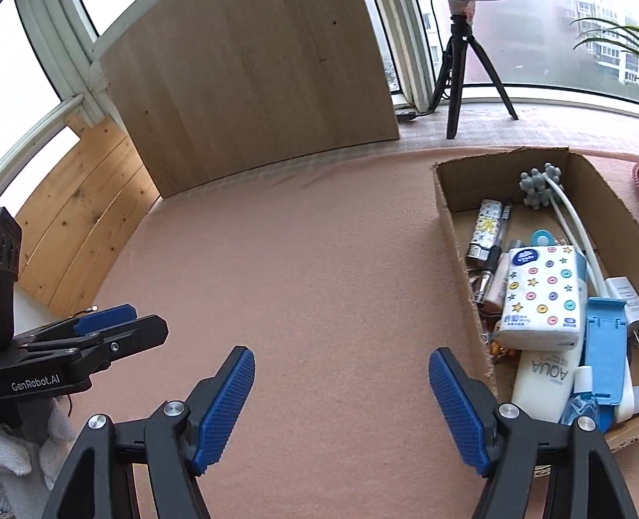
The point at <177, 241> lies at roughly 45.6 cm from the camera.
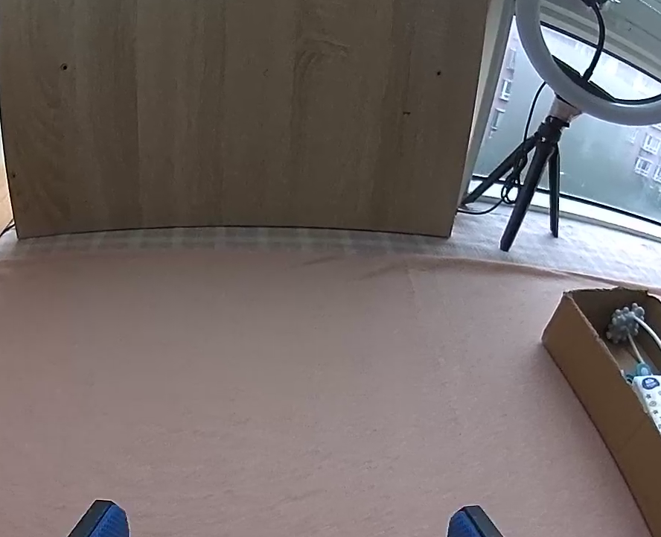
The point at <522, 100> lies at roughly 62.4 cm from the camera.
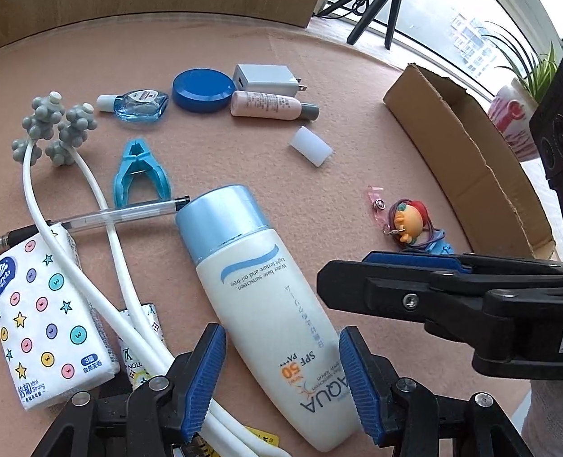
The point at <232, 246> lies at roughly 12.0 cm from the camera.
